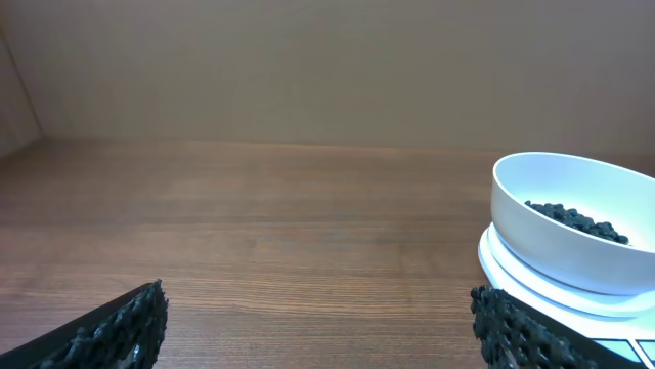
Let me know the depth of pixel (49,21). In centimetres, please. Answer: The camera is 52.4 centimetres from pixel (49,21).
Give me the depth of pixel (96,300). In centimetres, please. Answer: 29.7 centimetres.
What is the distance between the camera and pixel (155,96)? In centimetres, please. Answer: About 58.3 centimetres from the camera.
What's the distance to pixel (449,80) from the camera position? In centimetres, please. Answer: It's 56.5 centimetres away.
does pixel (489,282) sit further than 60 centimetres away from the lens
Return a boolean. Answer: False
